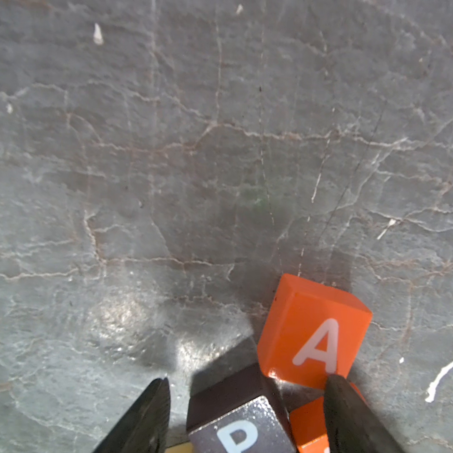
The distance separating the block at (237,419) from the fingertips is 0.009 m.
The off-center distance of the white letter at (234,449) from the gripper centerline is 0.004 m left.
